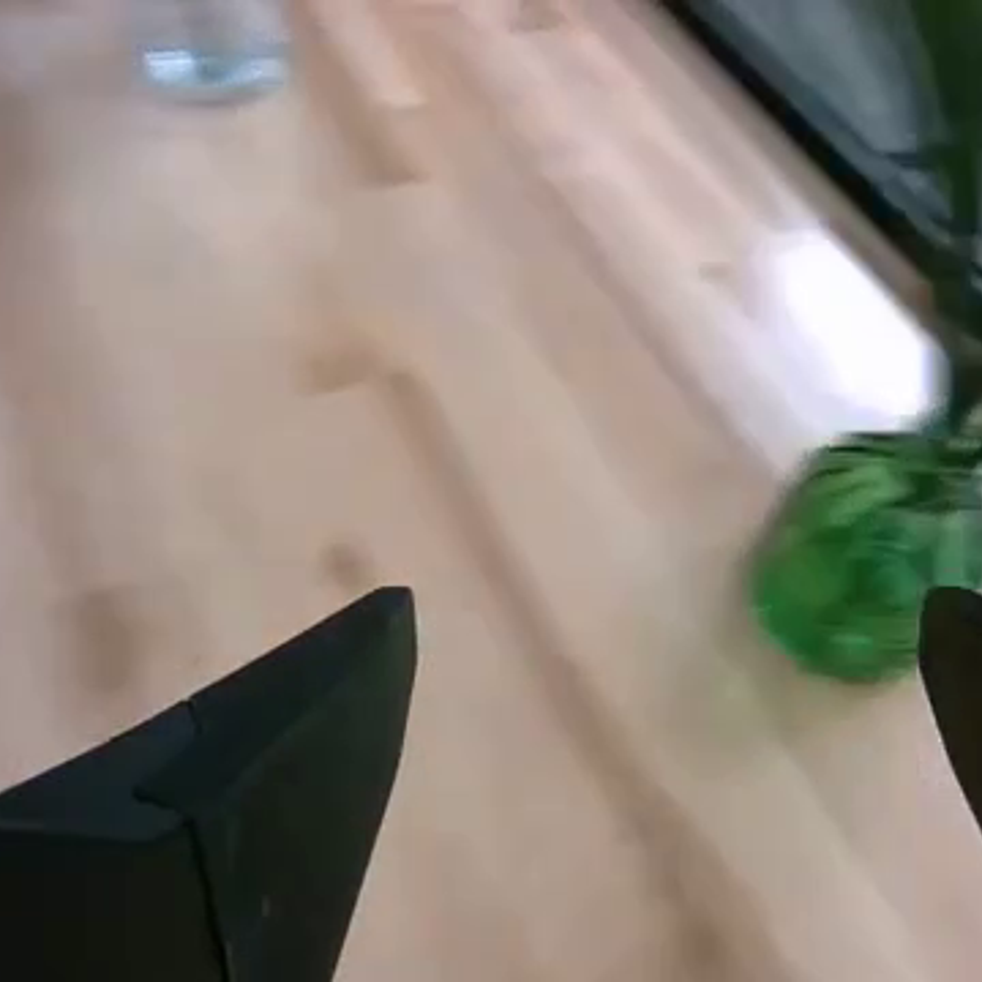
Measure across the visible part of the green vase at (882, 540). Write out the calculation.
True size ~ 7.8 cm
Opposite edges: (805, 669), (942, 440)
Size in the image = sqrt((942 - 805)**2 + (669 - 440)**2) = 267 px
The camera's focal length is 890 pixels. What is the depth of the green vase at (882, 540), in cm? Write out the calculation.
Depth = focal length * true size / size in the image = 890 * 7.8 / 267 = 26.0 cm
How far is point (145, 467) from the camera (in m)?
0.275
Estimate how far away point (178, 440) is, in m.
0.283
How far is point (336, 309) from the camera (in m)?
0.327
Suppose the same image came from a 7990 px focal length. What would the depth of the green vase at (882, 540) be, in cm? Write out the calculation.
Depth = focal length * true size / size in the image = 7990 * 7.8 / 267 = 233.4 cm
